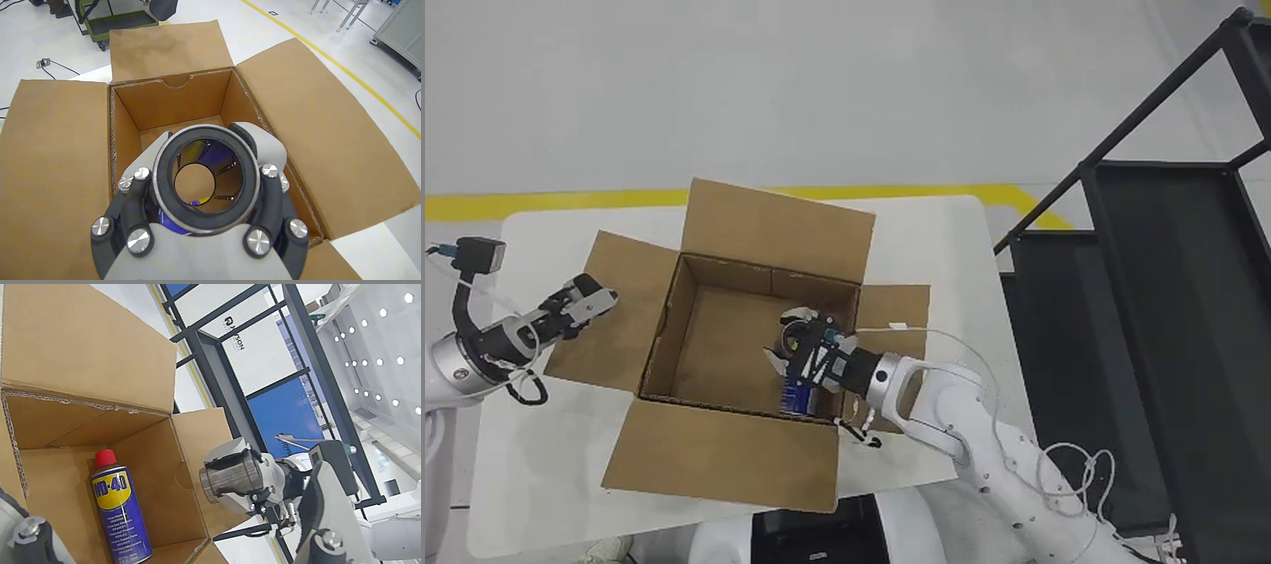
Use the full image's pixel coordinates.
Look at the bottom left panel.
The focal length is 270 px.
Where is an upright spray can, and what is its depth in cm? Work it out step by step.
Pixel: (119, 516)
Endpoints: (99, 513), (139, 502)
Span in pixels = √((139 - 99)² + (513 - 502)²) = 41 px
Physical span ≈ 6.6 cm
Depth = focal length × physical span / span in pixels = 270 × 6.6 / 41 = 43.5 cm
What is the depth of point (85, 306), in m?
0.27
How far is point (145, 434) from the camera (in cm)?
48.8
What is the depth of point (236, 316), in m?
2.74
